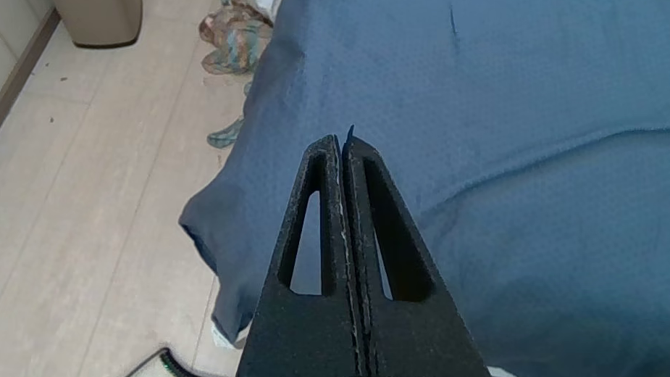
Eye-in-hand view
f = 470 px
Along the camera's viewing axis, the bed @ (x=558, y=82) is 482 millimeters out.
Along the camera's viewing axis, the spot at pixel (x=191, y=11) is 1179 millimeters out.
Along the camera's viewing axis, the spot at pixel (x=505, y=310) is 416 millimeters out.
